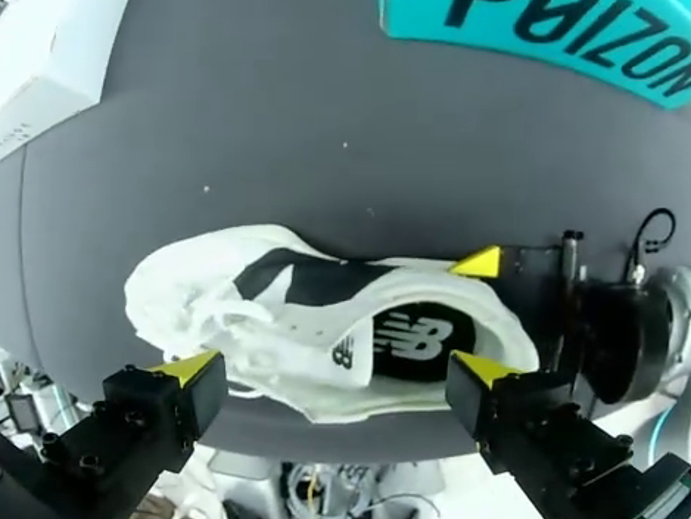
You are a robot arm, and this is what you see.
- depth from camera for the spot at <261, 2>
1) 5.6 cm
2) 22.2 cm
3) 8.9 cm
4) 14.0 cm
- 2) 22.2 cm
- Straight-line distance, the spot at <299, 133> to the spot at <227, 266>?
1) 12.0 cm
2) 5.9 cm
- 1) 12.0 cm
- Can you tell if the spot at <227, 266> is closer to the camera than the spot at <299, 133>?
1) No
2) Yes
- 2) Yes
- Depth of the spot at <394, 210> from the viewer?
1) 23.6 cm
2) 102.6 cm
3) 11.4 cm
4) 49.3 cm
- 1) 23.6 cm
- Please report the distance between the lens and the spot at <260, 143>.
1) 50.2 cm
2) 23.7 cm
- 2) 23.7 cm
- What's farther from the viewpoint: the spot at <245, 295> or the spot at <286, 422>?
1) the spot at <286, 422>
2) the spot at <245, 295>
- 1) the spot at <286, 422>
- distance the spot at <261, 2> and the spot at <260, 143>
1) 24.9 cm
2) 10.3 cm
3) 38.8 cm
4) 16.0 cm
- 4) 16.0 cm
